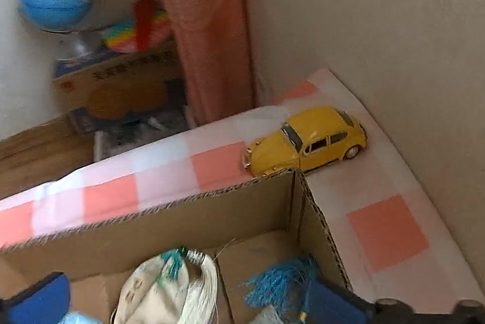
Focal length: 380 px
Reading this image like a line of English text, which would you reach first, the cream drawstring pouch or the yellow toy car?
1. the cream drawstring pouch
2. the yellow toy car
1
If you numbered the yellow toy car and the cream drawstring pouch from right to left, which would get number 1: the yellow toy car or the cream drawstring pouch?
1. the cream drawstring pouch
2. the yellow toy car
2
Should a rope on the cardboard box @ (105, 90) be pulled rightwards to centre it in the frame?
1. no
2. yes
2
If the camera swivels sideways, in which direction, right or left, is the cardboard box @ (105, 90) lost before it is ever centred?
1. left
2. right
2
